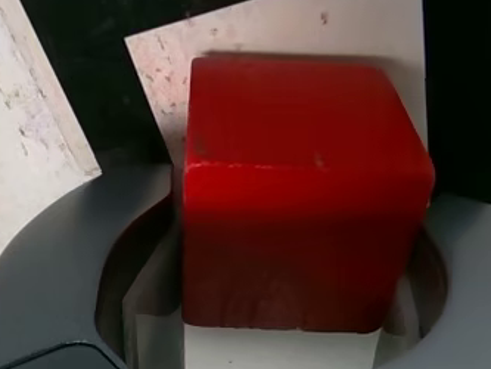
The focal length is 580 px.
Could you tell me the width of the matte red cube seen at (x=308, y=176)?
Maybe 3.8 cm.

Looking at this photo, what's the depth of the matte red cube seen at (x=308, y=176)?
The depth is 8.9 cm.

